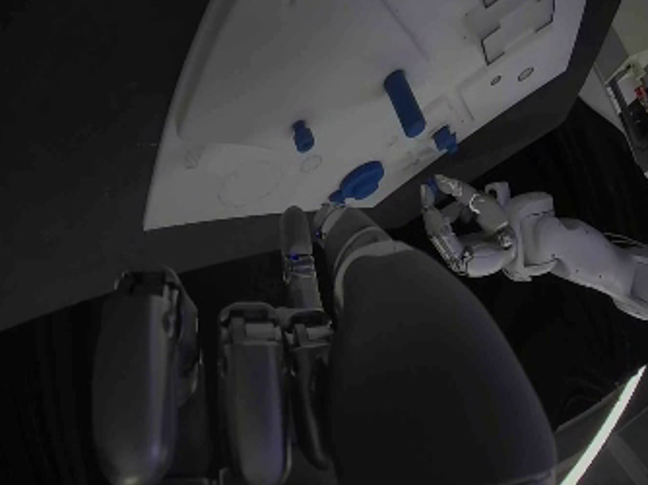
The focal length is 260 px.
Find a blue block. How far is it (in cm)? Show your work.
Pixel: (408, 113)
Opposite edges: (391, 75), (418, 135)
Size in pixels = √((418 − 391)² + (135 − 75)²) = 66 px
Actual size ≈ 4.0 cm
Distance from the camera = focal length × actual size ÷ size in pixels = 260 × 4.0 ÷ 66 = 15.8 cm
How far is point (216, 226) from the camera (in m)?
0.265
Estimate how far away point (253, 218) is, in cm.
29.8
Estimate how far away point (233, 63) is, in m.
0.097
